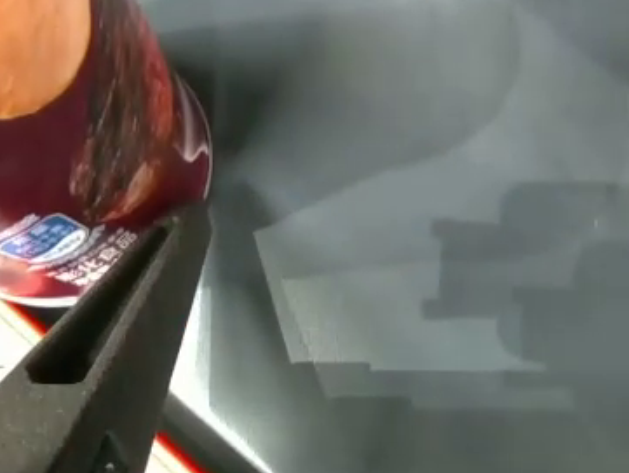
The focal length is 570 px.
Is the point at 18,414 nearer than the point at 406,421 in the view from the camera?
Yes

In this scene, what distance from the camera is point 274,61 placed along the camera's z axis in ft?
0.51

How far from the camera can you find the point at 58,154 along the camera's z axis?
8.7 centimetres

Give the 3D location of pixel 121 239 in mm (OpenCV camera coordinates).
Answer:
(-38, 1, 118)

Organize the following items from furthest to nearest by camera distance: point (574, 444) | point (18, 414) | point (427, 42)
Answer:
point (427, 42) > point (574, 444) > point (18, 414)

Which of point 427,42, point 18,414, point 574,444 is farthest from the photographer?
point 427,42

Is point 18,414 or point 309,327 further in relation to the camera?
point 309,327

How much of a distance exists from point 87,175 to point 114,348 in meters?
0.03

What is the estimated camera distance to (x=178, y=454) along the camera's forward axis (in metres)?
0.14

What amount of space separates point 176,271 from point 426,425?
0.07 metres

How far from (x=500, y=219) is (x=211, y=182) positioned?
0.07m

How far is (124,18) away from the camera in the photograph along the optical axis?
0.09 metres

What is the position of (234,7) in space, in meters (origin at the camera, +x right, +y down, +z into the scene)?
(-0.021, -0.062, 0.159)

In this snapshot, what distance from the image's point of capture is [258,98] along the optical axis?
0.499 feet

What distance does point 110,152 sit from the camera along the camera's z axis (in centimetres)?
9.8

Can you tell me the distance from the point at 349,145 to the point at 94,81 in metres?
0.07

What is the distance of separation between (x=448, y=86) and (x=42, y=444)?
0.395ft

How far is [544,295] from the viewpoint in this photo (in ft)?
0.44

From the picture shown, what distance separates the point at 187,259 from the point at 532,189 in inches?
3.37

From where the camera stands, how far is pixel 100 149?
95mm

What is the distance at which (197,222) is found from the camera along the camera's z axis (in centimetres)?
12.0

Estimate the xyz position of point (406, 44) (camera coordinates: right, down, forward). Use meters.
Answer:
(0.025, -0.051, 0.151)
